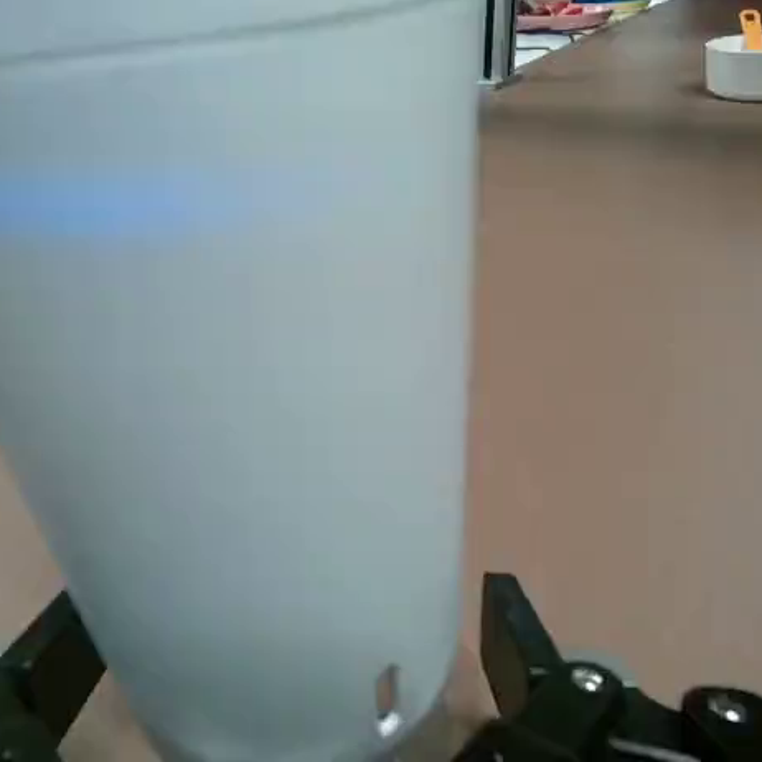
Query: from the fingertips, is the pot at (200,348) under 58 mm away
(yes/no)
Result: No
